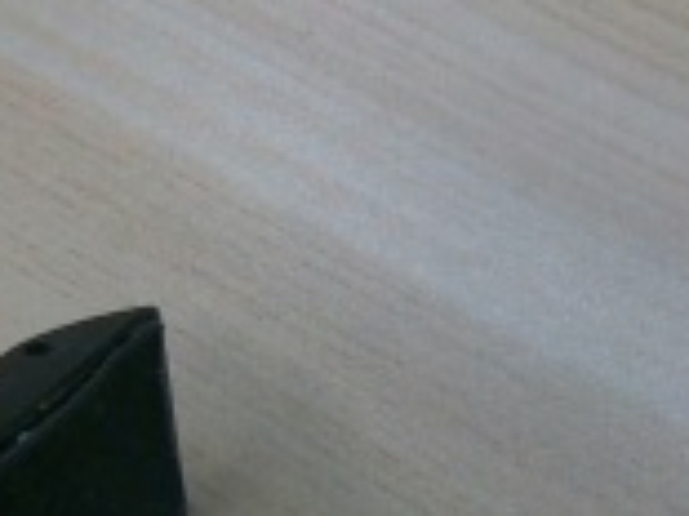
Between point column 371, row 473 and point column 122, row 64, the more distant from the lens is point column 122, row 64.
Point column 473, row 180 and point column 642, row 340 sit about 1.1 in from each other.
Point column 660, row 318 has a depth from the camera of 4.0 in.
The distance from point column 331, row 371 to point column 371, row 473 is 0.5 in.
The distance between the lens and point column 433, row 384 is 4.1 in.
